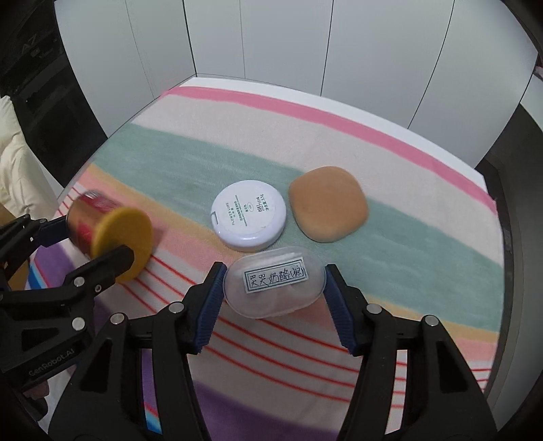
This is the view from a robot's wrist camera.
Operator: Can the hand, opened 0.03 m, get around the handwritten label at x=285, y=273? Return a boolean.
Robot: true
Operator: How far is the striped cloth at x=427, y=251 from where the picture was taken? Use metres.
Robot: It's 0.149 m away.
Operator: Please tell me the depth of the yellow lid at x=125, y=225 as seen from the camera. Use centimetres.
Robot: The depth is 11.1 cm.
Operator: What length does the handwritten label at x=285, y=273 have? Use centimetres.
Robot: I'd put the handwritten label at x=285, y=273 at 3.4 cm.
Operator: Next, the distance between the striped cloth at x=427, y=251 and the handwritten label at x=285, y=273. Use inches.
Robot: They're about 5.5 in apart.
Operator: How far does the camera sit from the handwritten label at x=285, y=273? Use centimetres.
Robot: 10.9 cm, roughly.
